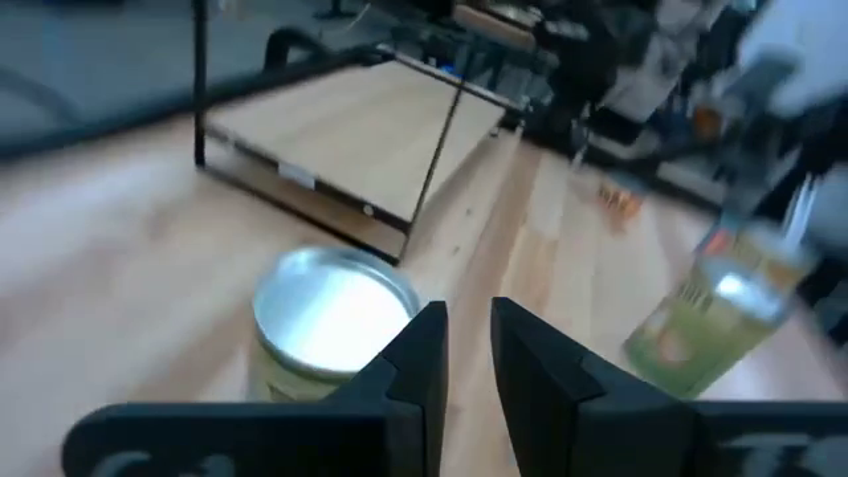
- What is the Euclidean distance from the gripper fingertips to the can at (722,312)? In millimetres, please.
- About 263 mm
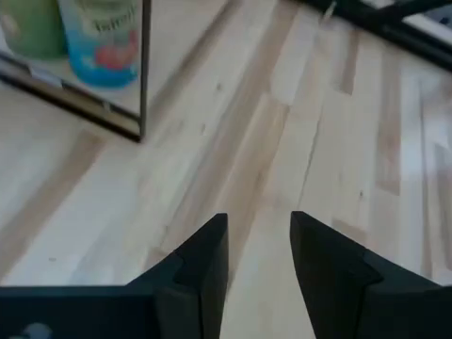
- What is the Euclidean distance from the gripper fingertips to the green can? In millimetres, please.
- About 287 mm
